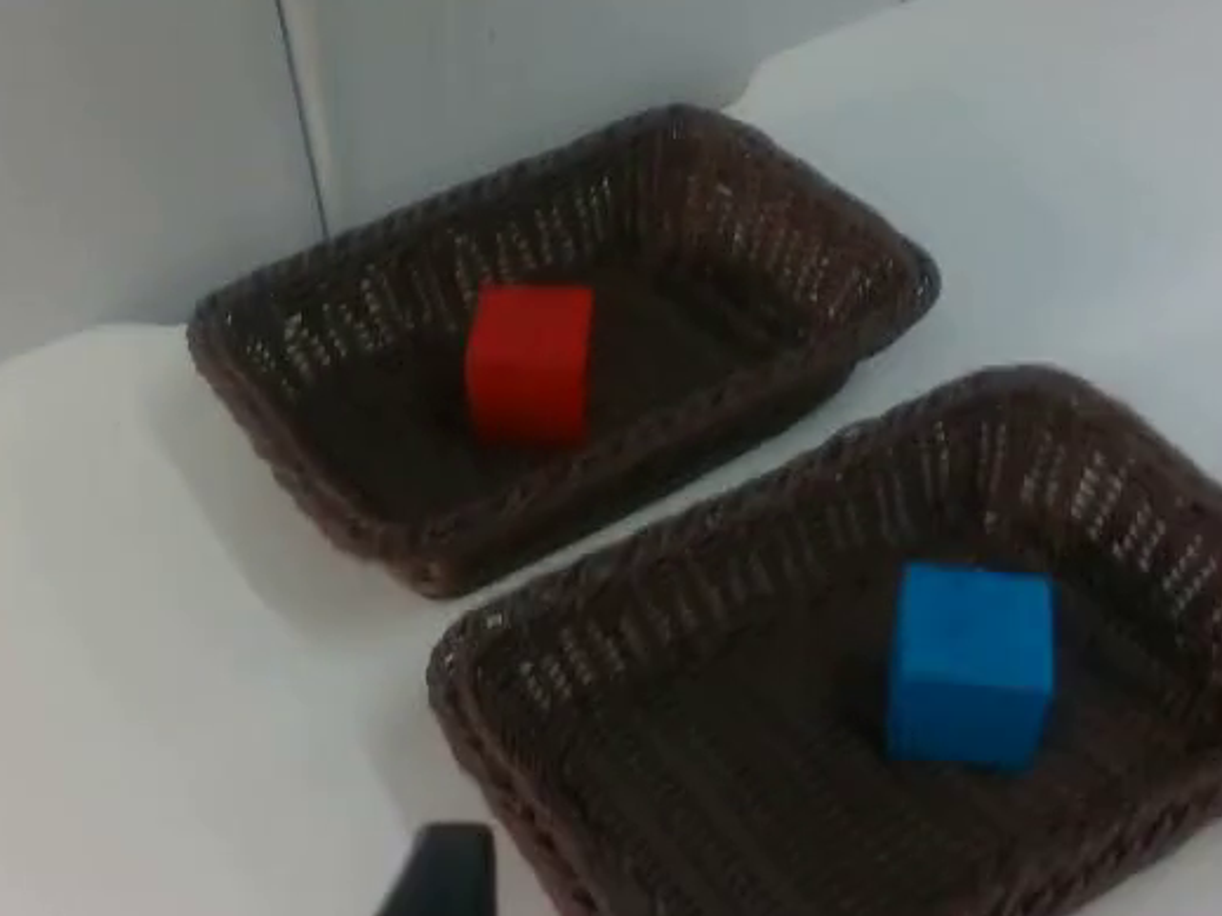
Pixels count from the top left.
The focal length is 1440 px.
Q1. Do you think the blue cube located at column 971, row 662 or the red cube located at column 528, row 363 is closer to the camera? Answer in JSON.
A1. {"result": "blue cube"}

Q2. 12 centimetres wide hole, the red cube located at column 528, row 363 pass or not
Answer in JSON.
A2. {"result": true}

